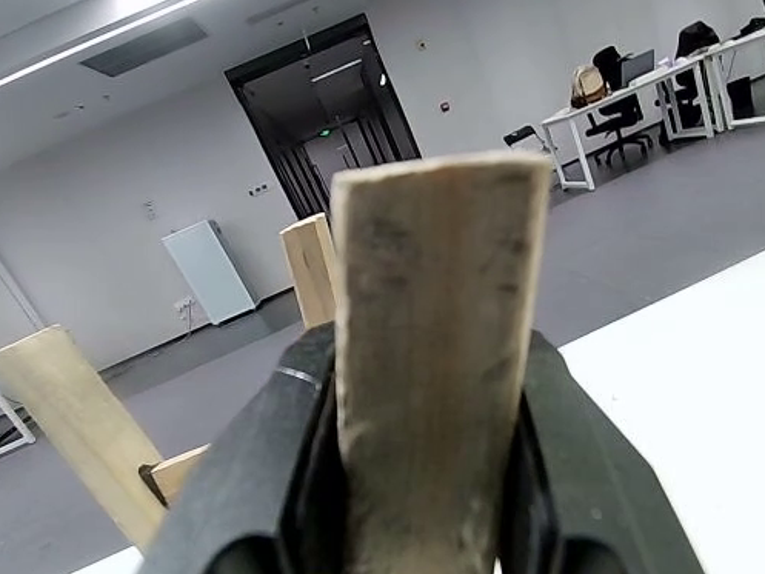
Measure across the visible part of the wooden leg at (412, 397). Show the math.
Physical size ≈ 2.4 cm
Endpoints: (339, 397), (519, 397)
Size in the image = 519 − 339 = 180 px
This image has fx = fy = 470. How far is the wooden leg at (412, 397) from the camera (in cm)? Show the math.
Distance from the camera = focal length × physical size ÷ size in the image = 470 × 2.4 ÷ 180 = 6.3 cm
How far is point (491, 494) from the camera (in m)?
0.067
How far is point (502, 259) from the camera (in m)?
0.058
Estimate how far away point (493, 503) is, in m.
0.067
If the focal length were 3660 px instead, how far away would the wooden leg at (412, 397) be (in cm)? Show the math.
Distance from the camera = focal length × physical size ÷ size in the image = 3660 × 2.4 ÷ 180 = 48.8 cm
